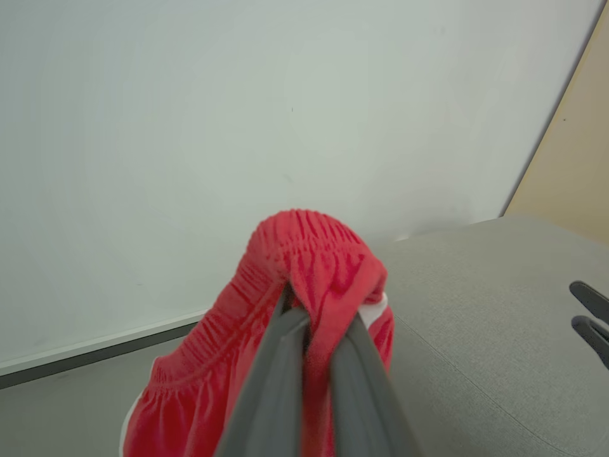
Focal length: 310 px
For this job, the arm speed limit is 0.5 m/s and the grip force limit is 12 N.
From the camera's point of view, is the spot @ (504, 331) or the spot at pixel (250, 201) farther away? -> The spot at pixel (250, 201).
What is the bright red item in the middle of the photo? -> It is a piece of red cloth, which looks like a garment with an elastic edge.
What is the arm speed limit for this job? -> 0.5 m/s
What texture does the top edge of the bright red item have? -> Gathered, ribbed folds
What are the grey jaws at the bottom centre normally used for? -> They are used for grasping and holding things.
